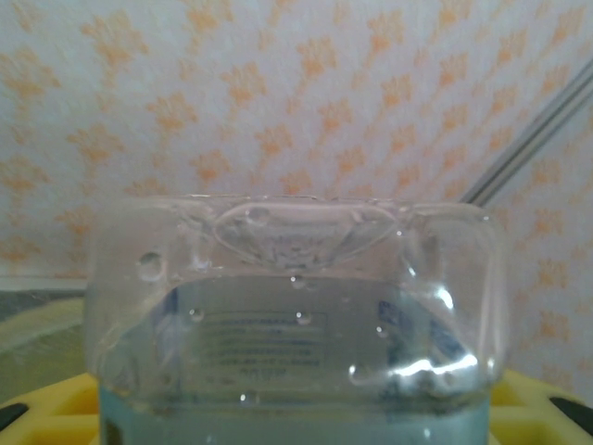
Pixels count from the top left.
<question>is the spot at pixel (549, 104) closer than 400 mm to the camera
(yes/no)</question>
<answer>No.</answer>
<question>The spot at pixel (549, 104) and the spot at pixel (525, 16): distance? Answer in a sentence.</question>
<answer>Measured in 3D, the distance from the spot at pixel (549, 104) to the spot at pixel (525, 16) is 216 mm.</answer>
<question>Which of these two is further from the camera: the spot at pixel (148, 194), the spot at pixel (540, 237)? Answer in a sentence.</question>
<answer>Of the two, the spot at pixel (148, 194) and the spot at pixel (540, 237), the farther is the spot at pixel (540, 237).</answer>
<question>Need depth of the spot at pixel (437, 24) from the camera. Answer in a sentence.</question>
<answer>The spot at pixel (437, 24) is at a depth of 470 mm.</answer>
